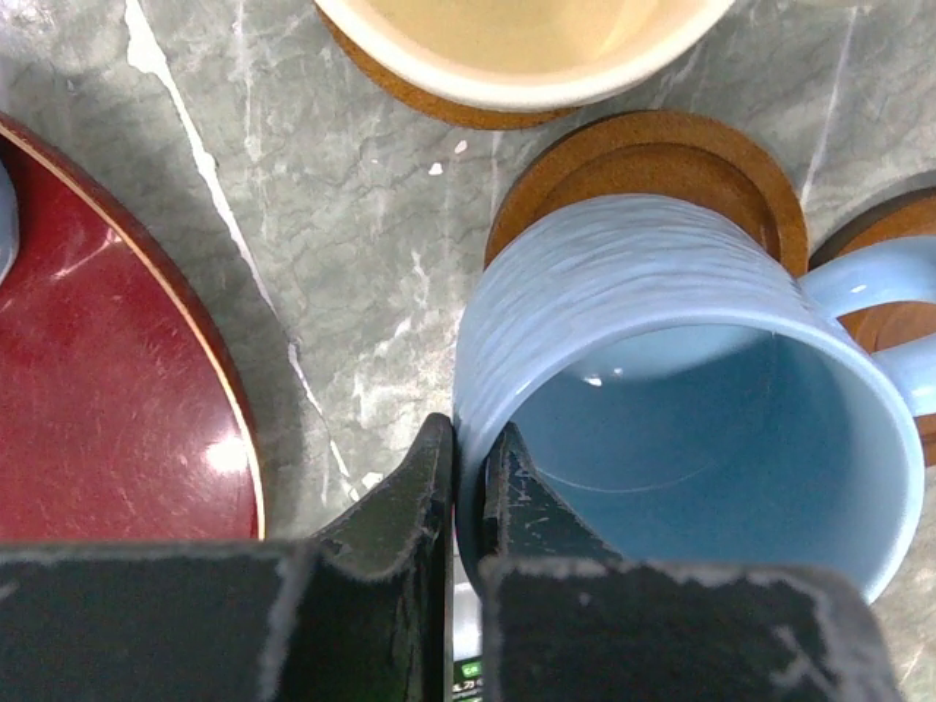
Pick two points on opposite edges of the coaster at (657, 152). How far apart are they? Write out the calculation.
Actual size ≈ 9.1 cm
Edges: (512, 186), (794, 195)
Size in the image = √((794 - 512)² + (195 - 186)²) = 282 px
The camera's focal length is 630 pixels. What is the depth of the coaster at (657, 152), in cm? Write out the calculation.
Depth = focal length × actual size / size in the image = 630 × 9.1 / 282 = 20.3 cm
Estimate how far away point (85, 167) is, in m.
0.20
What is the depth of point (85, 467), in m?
0.24
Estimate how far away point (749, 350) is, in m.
0.18
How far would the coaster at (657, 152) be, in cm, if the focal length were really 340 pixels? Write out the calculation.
Depth = focal length × actual size / size in the image = 340 × 9.1 / 282 = 11.0 cm
